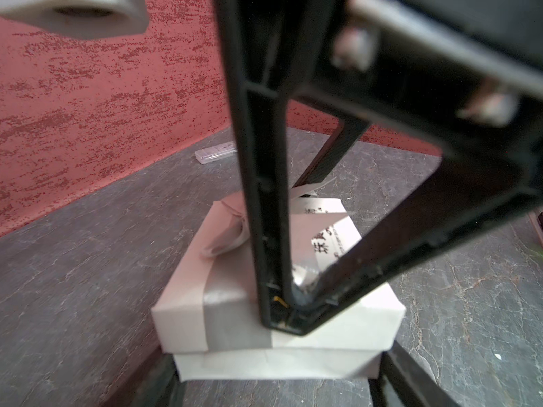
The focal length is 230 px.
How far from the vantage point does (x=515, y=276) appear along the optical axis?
0.282 metres

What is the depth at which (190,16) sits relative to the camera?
0.556 metres

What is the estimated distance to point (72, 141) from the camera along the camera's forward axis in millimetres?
427

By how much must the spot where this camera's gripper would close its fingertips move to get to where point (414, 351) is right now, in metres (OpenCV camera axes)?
(0.137, 0.086, 0.125)

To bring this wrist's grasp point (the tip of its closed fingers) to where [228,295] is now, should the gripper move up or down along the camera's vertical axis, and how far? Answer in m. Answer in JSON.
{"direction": "up", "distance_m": 0.024}

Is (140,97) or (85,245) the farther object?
(140,97)

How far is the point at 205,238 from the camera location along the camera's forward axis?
9.7cm

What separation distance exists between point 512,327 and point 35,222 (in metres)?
0.664

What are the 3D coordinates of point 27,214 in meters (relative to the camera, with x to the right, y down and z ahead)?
(-0.419, 0.018, 0.404)

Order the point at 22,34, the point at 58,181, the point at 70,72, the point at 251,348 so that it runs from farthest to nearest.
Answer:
the point at 58,181 → the point at 70,72 → the point at 22,34 → the point at 251,348

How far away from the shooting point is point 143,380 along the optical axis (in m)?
0.067

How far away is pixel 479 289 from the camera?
0.270 m

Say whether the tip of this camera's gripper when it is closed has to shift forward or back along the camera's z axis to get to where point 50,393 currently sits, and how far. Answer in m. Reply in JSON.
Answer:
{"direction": "forward", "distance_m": 0.109}

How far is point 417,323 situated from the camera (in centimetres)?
24.2

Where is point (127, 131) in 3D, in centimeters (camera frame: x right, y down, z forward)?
(-31.1, -14.5, 50.4)

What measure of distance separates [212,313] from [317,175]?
0.089 metres

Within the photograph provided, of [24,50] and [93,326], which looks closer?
[93,326]

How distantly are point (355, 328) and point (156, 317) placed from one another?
0.060m

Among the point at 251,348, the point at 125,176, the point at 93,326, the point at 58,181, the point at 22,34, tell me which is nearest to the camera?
the point at 251,348

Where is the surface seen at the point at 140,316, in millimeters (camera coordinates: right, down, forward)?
(-143, 116, 257)

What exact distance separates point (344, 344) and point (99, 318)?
28.8 cm

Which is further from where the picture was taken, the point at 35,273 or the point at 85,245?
the point at 85,245

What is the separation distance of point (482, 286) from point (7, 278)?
1.950 feet

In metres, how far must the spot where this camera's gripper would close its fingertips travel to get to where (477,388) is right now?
0.229

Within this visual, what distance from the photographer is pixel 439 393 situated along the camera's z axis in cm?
5.9

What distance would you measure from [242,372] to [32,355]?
280 mm

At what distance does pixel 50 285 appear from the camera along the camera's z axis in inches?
11.42
